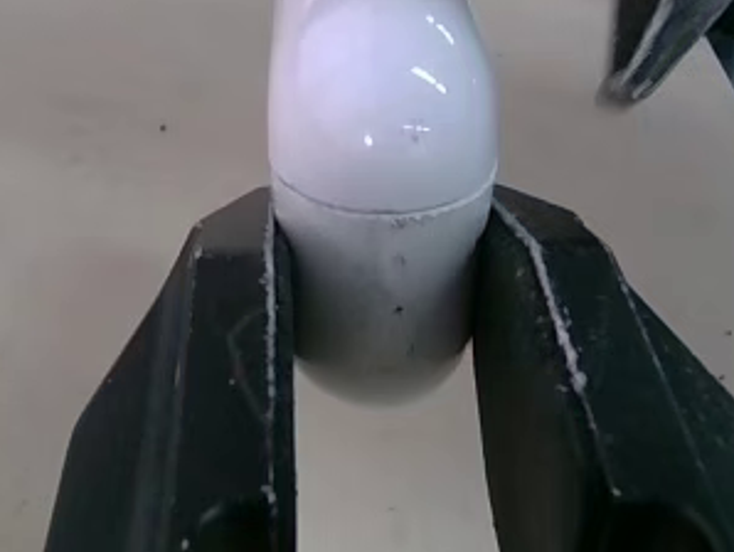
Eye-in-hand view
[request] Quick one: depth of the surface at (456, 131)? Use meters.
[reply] About 0.078m
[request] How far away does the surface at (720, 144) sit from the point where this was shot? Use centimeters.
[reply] About 25.5cm
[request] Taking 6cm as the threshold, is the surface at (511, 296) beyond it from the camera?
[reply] Yes
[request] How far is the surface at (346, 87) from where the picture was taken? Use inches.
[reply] About 3.0in
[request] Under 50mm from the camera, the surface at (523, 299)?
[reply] No
